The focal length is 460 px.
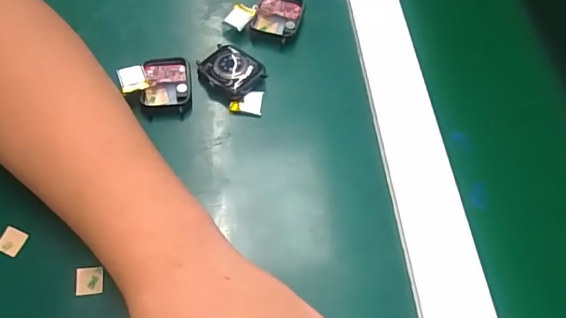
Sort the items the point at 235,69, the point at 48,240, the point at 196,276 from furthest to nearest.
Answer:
the point at 235,69
the point at 48,240
the point at 196,276

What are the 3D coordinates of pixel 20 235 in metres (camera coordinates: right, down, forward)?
(-0.163, 0.049, 0.267)

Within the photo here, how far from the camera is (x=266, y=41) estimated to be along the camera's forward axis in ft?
1.147

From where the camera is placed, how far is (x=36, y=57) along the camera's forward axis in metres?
0.249

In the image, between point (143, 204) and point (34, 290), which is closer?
point (143, 204)

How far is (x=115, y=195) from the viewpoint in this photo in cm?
22.4

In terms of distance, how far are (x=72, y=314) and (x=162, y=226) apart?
0.282ft

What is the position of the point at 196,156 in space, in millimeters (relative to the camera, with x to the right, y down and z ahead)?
(-59, -1, 308)

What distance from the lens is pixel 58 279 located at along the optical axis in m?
0.260

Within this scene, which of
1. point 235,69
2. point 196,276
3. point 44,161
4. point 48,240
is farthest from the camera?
point 235,69

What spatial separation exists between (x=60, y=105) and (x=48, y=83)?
19 mm

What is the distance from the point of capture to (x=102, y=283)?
26.2cm

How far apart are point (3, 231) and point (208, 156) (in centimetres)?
13.9

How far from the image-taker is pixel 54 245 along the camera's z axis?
0.268 m

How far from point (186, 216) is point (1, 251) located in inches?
5.12

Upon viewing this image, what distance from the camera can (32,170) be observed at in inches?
9.59

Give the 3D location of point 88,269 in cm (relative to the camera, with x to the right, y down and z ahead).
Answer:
(-11.6, 6.6, 26.3)

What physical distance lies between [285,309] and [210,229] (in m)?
0.052

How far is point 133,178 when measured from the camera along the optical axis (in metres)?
0.230

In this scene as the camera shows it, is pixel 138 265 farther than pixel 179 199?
No

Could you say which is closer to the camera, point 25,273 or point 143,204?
point 143,204

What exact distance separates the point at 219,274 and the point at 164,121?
139 millimetres

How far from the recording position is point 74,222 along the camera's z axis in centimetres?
23.5
